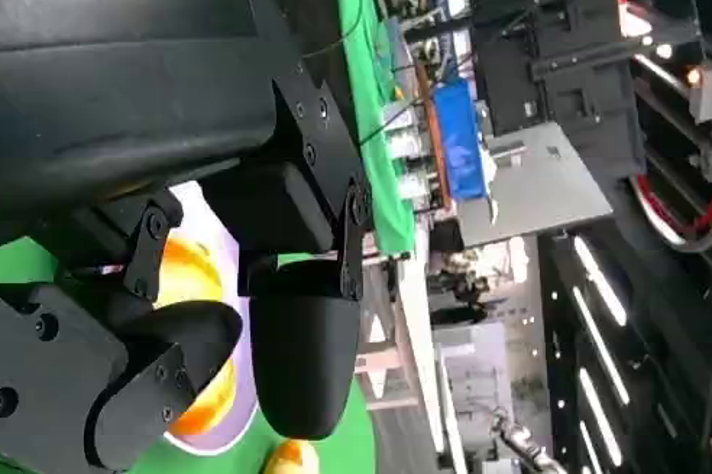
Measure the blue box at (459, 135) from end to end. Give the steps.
Actual span ~ 25.8 cm
Edges: (450, 77), (470, 198)
Span in pixels = sqrt((470 - 450)**2 + (198 - 77)**2) = 123 px
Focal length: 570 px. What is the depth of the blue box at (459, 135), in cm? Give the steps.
Distance = focal length * actual span / span in pixels = 570 * 25.8 / 123 = 119.6 cm
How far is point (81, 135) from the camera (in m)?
0.06
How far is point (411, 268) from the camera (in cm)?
155.3
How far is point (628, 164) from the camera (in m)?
2.49
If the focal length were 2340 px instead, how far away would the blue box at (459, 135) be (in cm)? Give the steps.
Distance = focal length * actual span / span in pixels = 2340 * 25.8 / 123 = 490.8 cm
